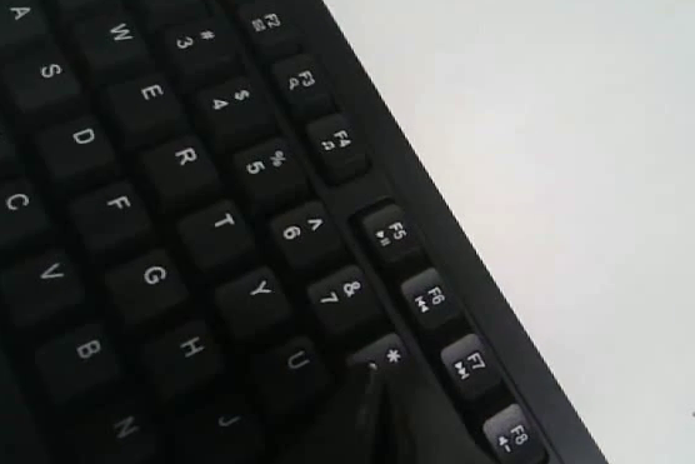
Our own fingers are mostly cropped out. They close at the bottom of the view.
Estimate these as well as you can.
Starting from the current fingertip position, how should the arm move in the gripper frame to reach the keyboard at column 215, row 228, in cm? Leave out the unit. Count right and down and forward as positive.

[-3.9, -3.2, +3.9]

